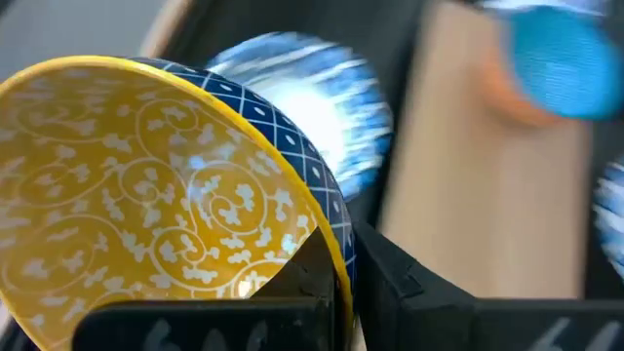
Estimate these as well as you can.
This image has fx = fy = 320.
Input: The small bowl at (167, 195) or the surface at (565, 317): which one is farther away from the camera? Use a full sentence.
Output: In this photo, of the small bowl at (167, 195) and the surface at (565, 317), the more distant one is the small bowl at (167, 195).
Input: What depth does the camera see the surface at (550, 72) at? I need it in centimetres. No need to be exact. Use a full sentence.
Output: The surface at (550, 72) lies at roughly 28 cm from the camera.
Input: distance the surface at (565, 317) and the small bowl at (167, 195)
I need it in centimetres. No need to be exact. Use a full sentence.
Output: As the crow flies, the surface at (565, 317) to the small bowl at (167, 195) is 13 cm.
